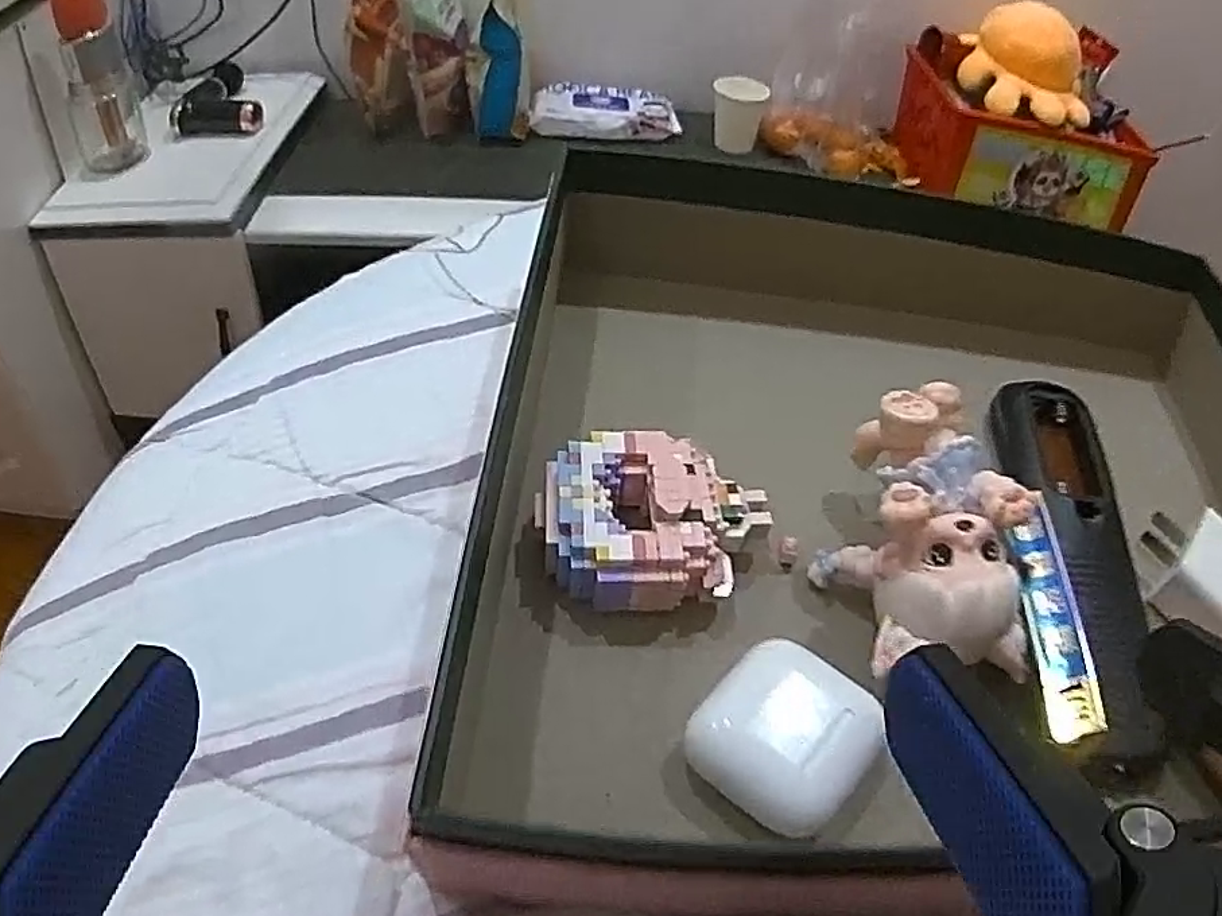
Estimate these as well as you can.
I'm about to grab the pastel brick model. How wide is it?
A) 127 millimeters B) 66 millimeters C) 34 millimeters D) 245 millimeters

B

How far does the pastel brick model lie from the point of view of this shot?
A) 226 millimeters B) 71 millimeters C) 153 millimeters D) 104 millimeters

A

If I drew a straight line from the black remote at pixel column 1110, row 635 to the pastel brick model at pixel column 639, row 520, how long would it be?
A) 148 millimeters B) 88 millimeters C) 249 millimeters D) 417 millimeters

A

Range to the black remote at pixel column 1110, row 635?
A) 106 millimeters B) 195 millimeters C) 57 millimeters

B

